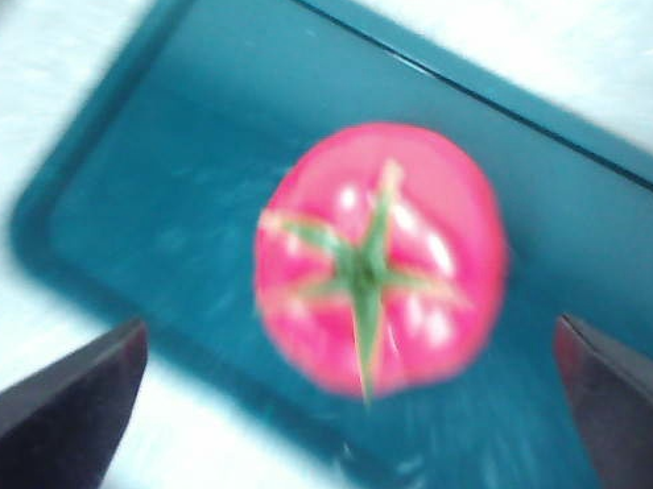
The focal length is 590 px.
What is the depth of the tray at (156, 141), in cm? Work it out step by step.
Physical size: about 15.2 cm
Opposite edges: (300, 438), (492, 74)
Size in the image = sqrt((492 - 300)^2 + (438 - 74)^2) = 412 px
Depth = focal length * physical size / size in the image = 590 * 15.2 / 412 = 21.8 cm
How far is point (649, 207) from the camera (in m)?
0.219
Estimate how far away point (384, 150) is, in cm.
15.7
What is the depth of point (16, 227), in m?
0.228
